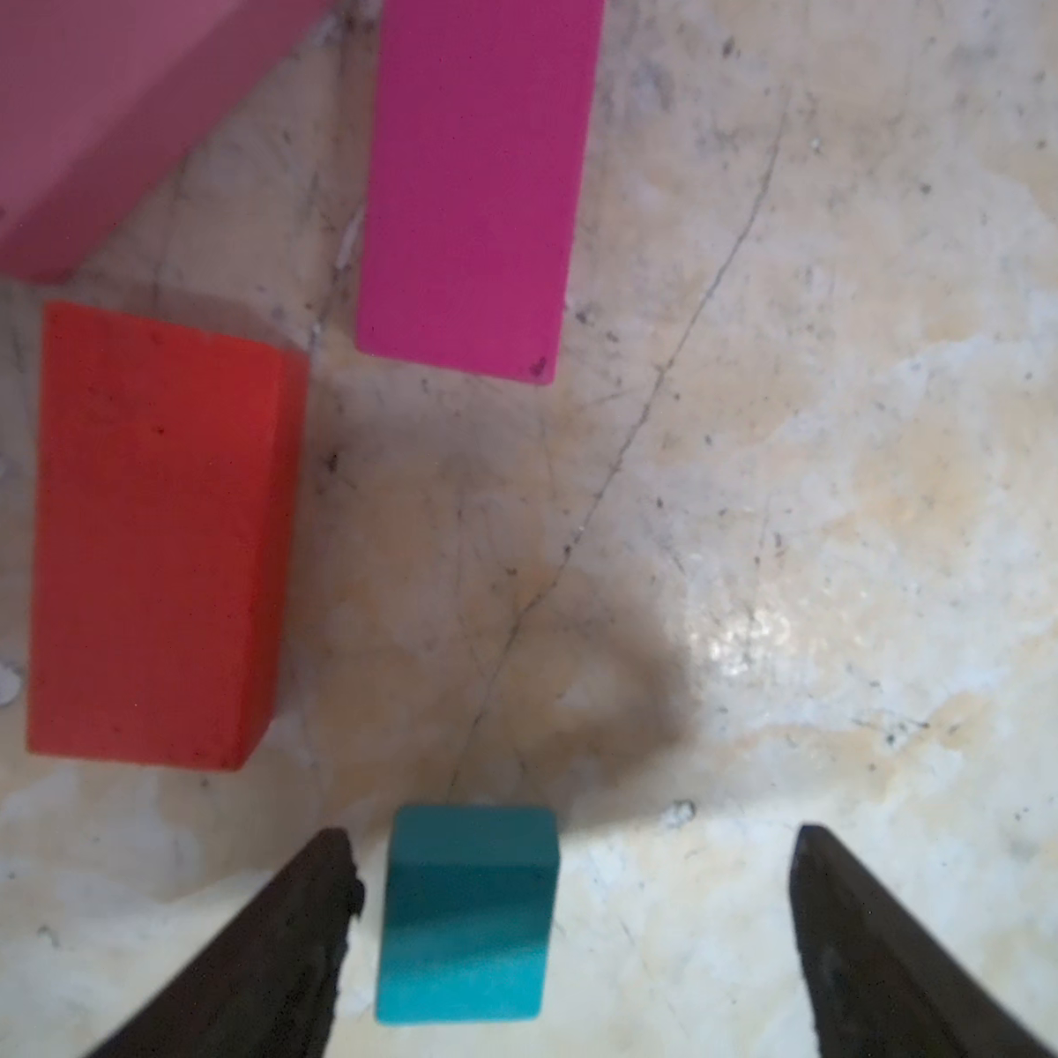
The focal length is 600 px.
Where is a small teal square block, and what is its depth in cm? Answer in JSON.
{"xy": [465, 917], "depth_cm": 10.1}
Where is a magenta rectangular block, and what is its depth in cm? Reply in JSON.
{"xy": [473, 183], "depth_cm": 8.1}
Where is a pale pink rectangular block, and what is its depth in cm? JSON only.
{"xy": [13, 118], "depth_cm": 7.1}
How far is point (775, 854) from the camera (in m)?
0.13
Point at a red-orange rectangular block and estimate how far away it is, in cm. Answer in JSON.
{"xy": [163, 541], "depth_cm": 8.2}
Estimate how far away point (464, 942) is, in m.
0.10
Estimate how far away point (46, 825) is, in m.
0.10
